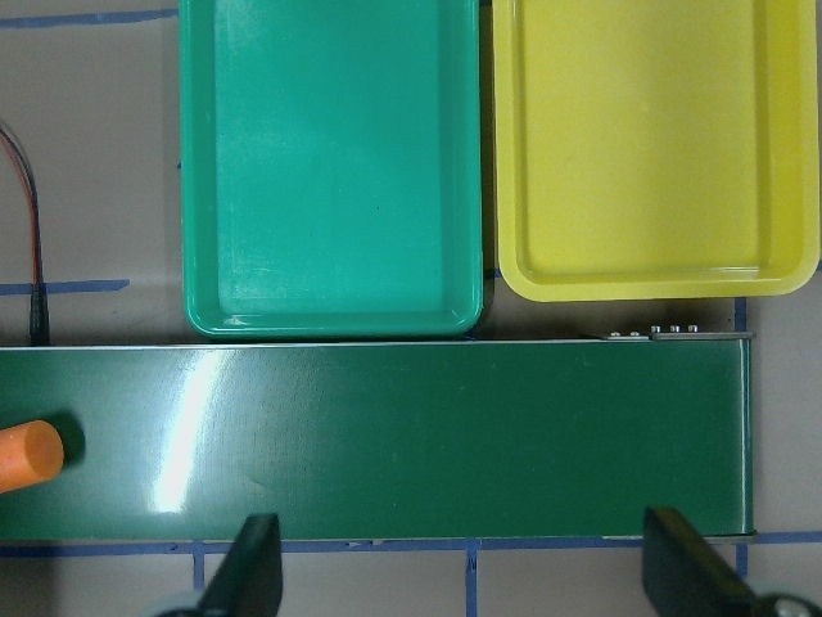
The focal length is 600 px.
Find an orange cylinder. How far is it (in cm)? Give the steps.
Location: (30, 446)
Edge pixels: (20, 424), (35, 483)
Size in the image = sqrt((35 - 20)**2 + (483 - 424)**2) = 61 px
Real size ~ 4.5 cm
Distance = focal length * real size / size in the image = 600 * 4.5 / 61 = 44.3 cm
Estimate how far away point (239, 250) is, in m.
0.526
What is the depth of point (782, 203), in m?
0.503
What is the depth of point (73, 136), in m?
0.530
